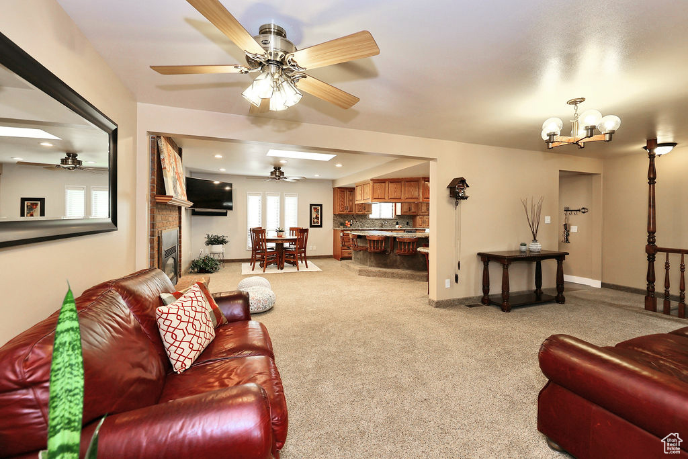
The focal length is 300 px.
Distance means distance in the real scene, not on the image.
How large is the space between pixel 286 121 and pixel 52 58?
6.76 ft

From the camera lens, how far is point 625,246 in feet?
17.3

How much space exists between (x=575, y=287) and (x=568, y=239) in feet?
3.51

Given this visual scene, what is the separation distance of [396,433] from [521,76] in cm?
269

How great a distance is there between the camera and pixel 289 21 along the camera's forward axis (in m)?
1.70

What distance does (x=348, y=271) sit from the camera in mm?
7059

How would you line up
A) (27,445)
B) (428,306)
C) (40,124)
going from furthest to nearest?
1. (428,306)
2. (40,124)
3. (27,445)

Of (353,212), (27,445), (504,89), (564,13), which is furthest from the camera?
(353,212)

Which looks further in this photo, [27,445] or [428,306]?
[428,306]

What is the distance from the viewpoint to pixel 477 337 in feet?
10.6

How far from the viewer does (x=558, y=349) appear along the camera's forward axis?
1.56m

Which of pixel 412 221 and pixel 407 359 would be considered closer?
pixel 407 359

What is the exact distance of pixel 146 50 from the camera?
2.01m

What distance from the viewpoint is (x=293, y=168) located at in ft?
22.7

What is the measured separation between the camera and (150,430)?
938 millimetres

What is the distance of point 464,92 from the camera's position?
2.61m

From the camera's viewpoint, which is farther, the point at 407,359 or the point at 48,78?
the point at 407,359

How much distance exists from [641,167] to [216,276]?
318 inches

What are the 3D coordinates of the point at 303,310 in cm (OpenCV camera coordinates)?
(-56, 111, 413)

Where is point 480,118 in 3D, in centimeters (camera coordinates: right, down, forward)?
(150, -122, 331)

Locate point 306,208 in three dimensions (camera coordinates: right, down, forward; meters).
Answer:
(-1.13, -0.63, 9.06)

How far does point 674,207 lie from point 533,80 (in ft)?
14.5

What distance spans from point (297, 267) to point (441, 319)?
406 cm
